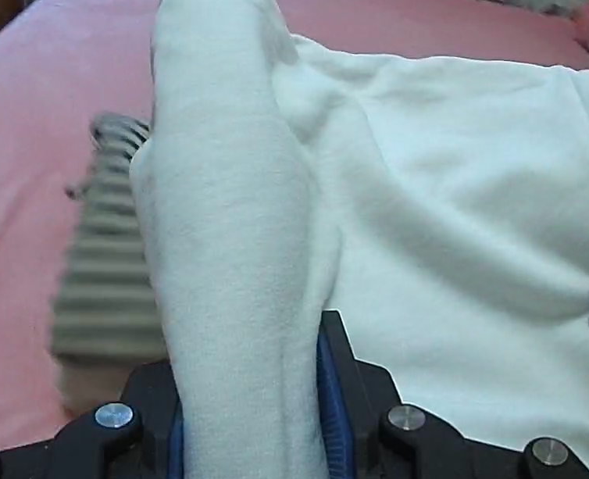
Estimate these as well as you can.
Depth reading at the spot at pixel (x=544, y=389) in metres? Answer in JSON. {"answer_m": 0.155}
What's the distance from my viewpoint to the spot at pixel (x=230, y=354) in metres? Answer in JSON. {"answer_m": 0.099}
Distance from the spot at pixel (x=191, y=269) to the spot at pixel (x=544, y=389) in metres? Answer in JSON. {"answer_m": 0.135}
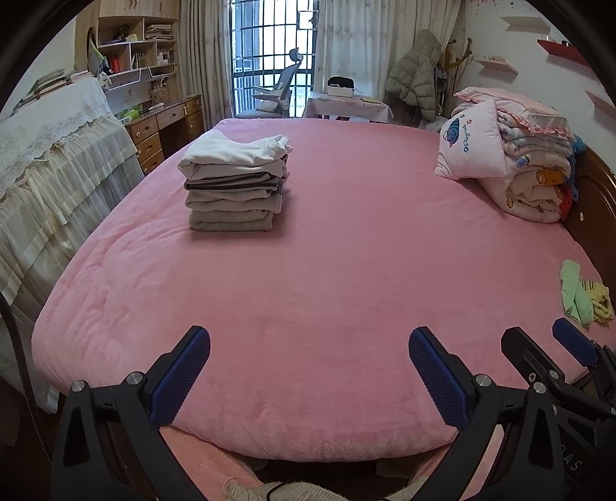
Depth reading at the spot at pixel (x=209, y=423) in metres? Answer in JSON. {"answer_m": 0.272}
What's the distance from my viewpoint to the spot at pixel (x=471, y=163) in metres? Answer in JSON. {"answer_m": 0.733}
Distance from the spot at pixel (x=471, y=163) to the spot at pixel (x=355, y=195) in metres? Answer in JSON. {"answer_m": 0.557}
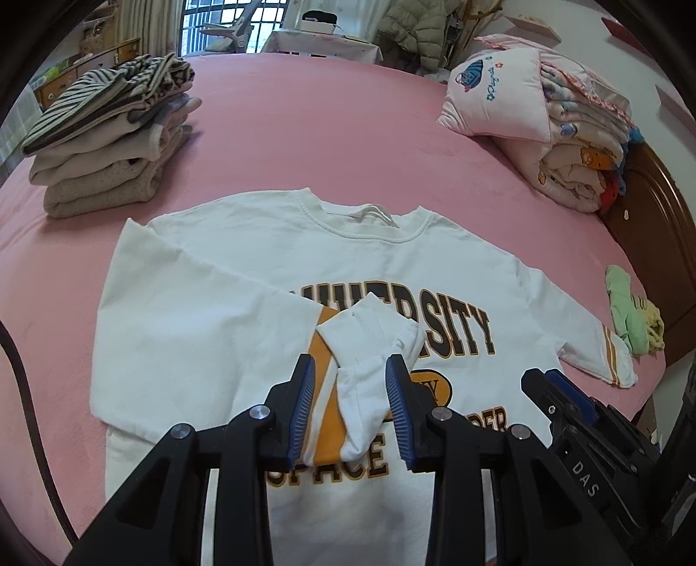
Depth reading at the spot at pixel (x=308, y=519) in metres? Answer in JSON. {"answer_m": 0.142}
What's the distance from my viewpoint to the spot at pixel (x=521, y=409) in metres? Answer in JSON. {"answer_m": 0.233}
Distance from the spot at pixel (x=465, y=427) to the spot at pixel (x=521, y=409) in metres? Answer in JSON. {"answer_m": 0.245}
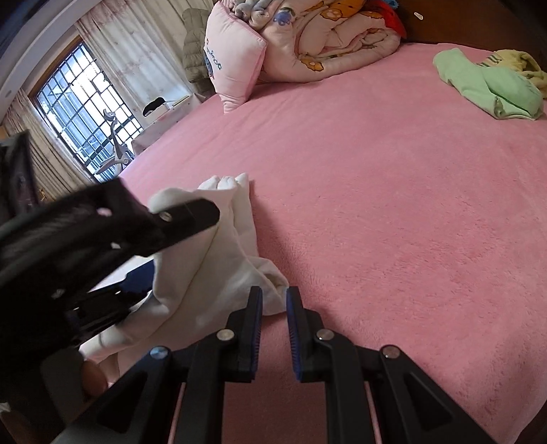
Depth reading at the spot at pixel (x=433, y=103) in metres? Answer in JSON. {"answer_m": 0.239}
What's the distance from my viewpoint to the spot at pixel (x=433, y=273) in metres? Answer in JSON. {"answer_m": 0.105}
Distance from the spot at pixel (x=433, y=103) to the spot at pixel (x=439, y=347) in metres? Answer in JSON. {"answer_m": 0.351}
